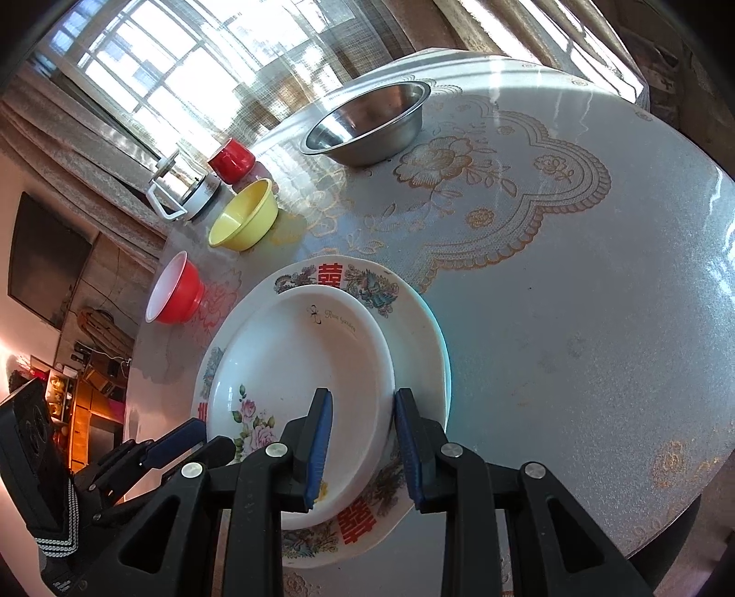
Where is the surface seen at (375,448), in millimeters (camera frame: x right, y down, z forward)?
(6, 56, 115)

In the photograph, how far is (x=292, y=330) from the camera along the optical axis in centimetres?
19.6

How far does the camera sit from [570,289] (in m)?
0.139

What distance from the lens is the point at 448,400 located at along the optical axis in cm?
11.5

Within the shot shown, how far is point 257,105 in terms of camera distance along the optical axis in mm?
768

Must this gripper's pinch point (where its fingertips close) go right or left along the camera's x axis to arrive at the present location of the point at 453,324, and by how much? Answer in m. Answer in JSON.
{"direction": "right", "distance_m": 0.056}

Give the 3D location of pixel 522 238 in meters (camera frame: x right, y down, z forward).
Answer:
(0.113, -0.058, 0.169)

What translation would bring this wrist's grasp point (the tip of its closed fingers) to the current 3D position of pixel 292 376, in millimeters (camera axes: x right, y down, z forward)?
(-47, 1, 56)

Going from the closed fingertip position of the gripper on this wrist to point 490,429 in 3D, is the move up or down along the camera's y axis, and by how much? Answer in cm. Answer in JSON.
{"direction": "down", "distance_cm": 2.2}

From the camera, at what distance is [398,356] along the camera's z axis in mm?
139

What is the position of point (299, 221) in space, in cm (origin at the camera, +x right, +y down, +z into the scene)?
(-7.2, -11.6, 31.1)

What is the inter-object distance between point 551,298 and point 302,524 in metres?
0.190

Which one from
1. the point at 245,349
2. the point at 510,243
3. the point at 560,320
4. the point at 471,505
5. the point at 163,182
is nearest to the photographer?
the point at 471,505

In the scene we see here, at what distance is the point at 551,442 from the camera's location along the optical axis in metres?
0.113

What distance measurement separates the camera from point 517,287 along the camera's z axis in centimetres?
15.8

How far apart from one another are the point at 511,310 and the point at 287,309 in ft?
0.491

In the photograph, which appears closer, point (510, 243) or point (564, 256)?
point (564, 256)

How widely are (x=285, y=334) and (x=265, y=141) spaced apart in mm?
667

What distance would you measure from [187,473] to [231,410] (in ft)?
0.473

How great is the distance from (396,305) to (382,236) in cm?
10.5

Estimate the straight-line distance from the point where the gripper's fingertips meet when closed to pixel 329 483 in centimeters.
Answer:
5.8

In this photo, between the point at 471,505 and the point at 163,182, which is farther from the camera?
the point at 163,182

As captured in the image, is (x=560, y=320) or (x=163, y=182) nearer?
(x=560, y=320)

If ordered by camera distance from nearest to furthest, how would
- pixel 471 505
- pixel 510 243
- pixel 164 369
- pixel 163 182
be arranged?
pixel 471 505
pixel 510 243
pixel 164 369
pixel 163 182

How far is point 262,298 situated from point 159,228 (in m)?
1.028

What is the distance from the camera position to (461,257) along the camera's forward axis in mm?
187

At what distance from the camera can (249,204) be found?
35.6 centimetres
